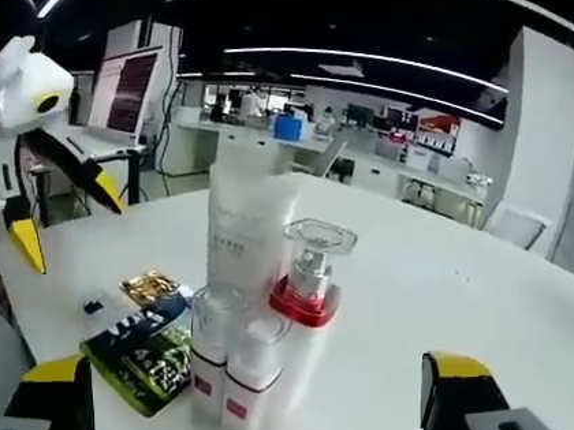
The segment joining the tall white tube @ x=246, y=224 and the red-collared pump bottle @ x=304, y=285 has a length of 4.9 cm.
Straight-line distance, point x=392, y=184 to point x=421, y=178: 29.5 cm.
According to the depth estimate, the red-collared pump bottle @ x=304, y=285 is 15.5 cm from the camera.
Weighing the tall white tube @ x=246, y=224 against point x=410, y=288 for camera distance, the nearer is the tall white tube @ x=246, y=224.
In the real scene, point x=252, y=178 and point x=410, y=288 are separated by 39.0 cm, point to point.
